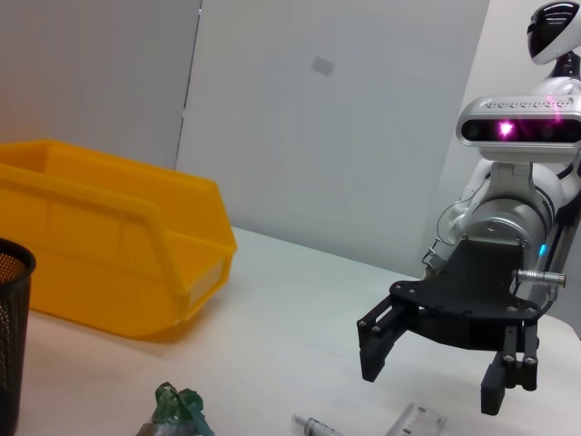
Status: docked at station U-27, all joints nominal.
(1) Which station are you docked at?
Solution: I'm docked at station U-27.
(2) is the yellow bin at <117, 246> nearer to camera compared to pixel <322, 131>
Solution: Yes.
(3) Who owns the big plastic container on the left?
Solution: I can't tell who owns it from the photo.
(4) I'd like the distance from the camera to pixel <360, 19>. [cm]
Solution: About 77.2 cm.
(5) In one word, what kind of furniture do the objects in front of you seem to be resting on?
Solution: Table
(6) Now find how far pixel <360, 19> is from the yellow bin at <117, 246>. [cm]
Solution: About 51.6 cm.
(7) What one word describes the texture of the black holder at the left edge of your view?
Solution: Mesh
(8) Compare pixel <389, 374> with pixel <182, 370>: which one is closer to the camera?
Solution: Pixel <182, 370>.
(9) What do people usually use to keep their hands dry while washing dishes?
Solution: Rubber gloves
